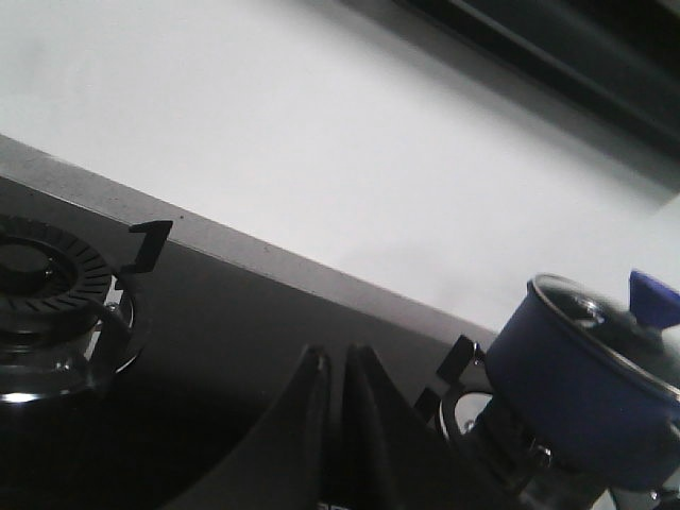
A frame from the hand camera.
I need the distance between the fingertips and the blue knob located at <653, 299>.
a) 0.347 meters
b) 0.226 meters
=> a) 0.347 meters
how far the pot located at <584, 388> from gripper fingers
a) 0.160 meters
b) 0.294 meters
=> b) 0.294 meters
